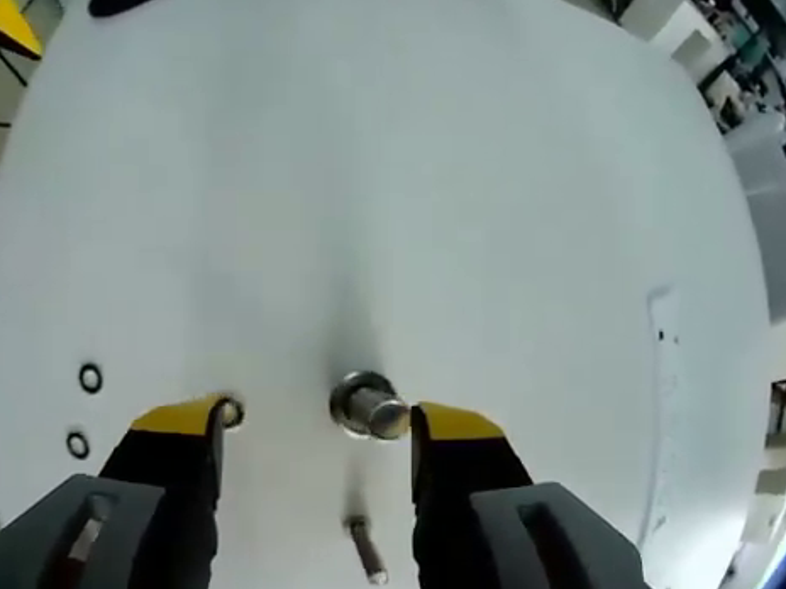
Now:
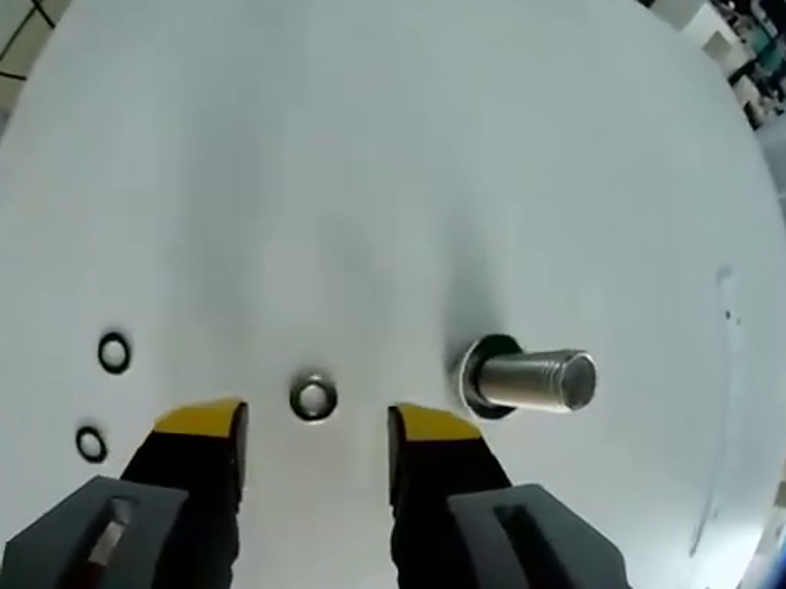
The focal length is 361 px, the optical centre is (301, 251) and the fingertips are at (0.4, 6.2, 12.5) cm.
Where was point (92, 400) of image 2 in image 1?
[76, 413]
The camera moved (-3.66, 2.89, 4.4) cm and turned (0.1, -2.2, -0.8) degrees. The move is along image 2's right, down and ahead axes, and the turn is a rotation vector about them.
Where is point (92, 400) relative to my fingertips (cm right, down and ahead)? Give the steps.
In image 1: (76, 413)
Lens distortion: too large to triangulate
Depth by eye ~ 13.3 cm
Right of the camera ~ -9.5 cm
Down from the camera ~ 6.7 cm
Offset = (right, down, depth) - fingertips = (-9.5, 6.7, 13.3) - (0.4, 6.2, 12.5) = (-9.9, 0.5, 0.8) cm
Is that point where the fingertips would close? no
